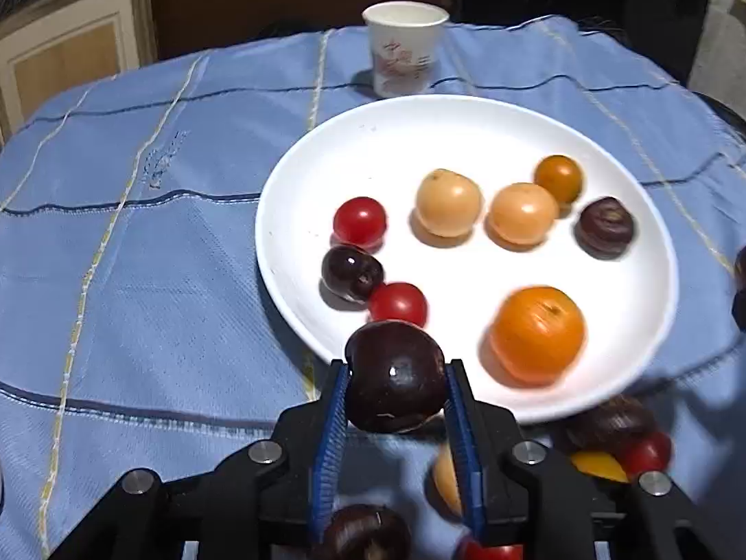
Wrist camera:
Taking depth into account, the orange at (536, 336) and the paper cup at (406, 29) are 26.8 cm apart.
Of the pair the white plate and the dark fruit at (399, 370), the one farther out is the white plate.
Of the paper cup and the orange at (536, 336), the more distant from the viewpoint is the paper cup.
